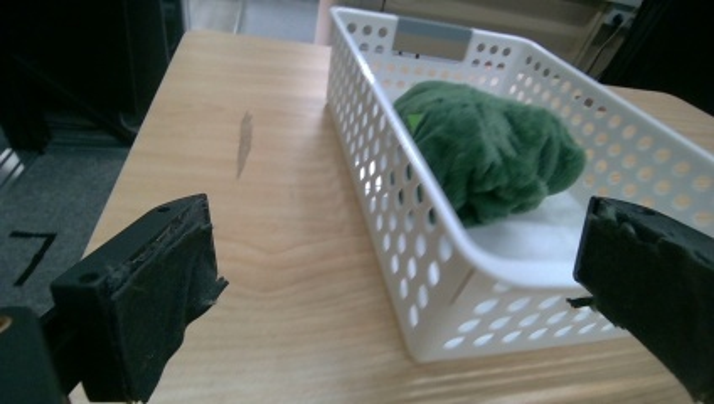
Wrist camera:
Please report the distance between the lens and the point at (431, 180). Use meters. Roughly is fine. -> 0.14
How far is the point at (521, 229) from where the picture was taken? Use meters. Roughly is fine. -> 0.26
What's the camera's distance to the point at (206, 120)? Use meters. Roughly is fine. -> 0.29
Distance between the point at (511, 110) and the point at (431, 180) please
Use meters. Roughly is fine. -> 0.14
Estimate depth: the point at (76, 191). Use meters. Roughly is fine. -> 1.01
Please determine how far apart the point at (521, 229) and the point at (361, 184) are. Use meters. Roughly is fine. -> 0.12
